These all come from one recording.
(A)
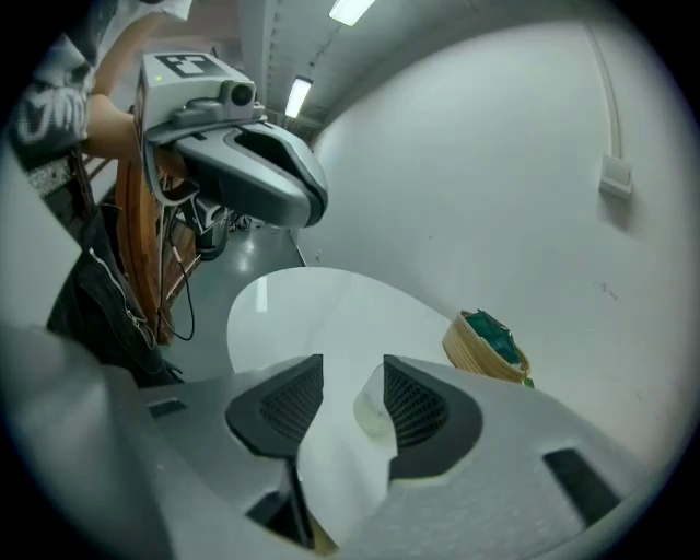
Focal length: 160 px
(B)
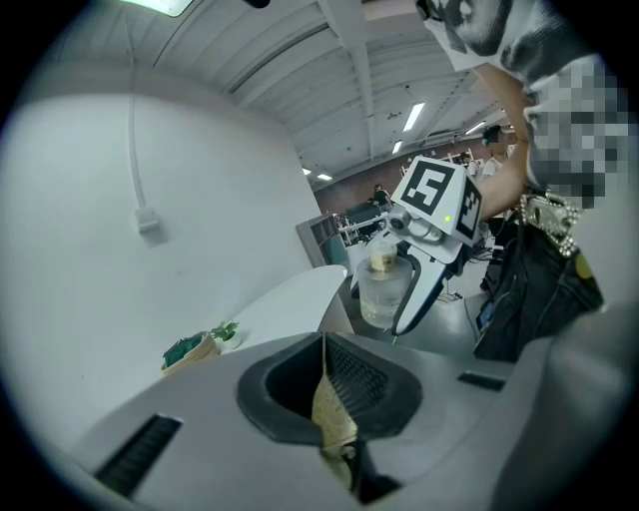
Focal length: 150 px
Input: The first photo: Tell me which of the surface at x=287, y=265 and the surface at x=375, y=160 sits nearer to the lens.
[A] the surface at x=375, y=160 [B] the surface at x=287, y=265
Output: A
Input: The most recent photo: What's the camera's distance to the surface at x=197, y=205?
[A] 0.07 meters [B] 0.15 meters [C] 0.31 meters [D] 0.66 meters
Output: D
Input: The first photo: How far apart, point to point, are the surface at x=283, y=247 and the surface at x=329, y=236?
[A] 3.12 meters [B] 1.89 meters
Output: B
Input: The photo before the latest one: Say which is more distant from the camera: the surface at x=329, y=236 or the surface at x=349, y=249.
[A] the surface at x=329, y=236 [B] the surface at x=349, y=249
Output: A
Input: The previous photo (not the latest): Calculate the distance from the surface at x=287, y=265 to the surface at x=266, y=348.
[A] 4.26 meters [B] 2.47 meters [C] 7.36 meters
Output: B
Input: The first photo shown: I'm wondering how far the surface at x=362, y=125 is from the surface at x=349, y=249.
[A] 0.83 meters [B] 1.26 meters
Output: B
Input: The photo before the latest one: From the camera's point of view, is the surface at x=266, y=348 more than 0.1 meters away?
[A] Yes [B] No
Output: A
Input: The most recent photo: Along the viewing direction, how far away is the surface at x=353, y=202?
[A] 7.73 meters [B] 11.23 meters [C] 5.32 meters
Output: C
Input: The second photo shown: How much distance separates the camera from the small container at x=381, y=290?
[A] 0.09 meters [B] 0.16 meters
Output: B
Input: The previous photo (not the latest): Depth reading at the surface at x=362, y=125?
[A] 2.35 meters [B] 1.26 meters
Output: B
